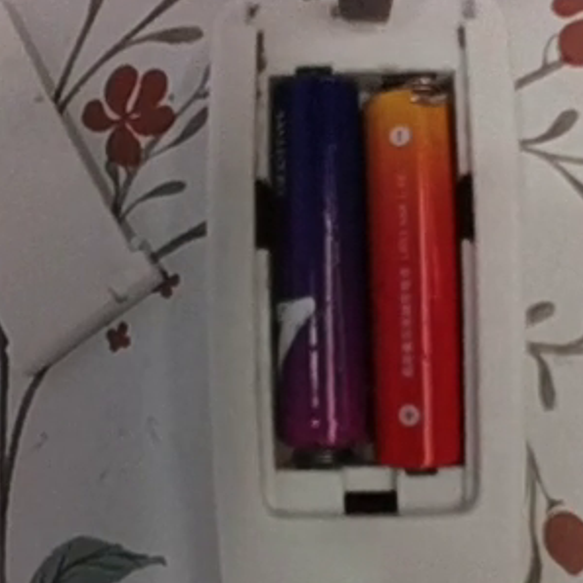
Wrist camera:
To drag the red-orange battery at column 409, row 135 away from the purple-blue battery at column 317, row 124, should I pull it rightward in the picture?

yes

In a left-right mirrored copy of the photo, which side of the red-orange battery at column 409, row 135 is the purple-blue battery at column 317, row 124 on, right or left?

right

